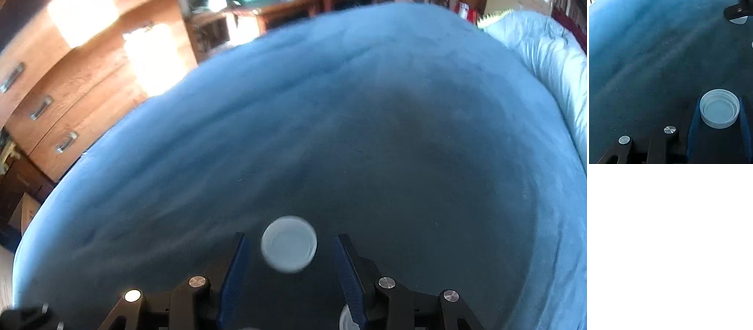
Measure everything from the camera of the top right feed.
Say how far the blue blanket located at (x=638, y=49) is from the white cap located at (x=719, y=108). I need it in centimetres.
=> 10.2 cm.
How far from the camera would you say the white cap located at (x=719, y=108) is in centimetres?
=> 11.1 cm.
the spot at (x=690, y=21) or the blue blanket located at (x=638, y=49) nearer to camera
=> The blue blanket located at (x=638, y=49).
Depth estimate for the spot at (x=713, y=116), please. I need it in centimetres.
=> 10.8 cm.
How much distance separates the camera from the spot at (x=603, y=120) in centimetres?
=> 11.6 cm.
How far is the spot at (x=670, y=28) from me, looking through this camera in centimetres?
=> 18.0 cm.
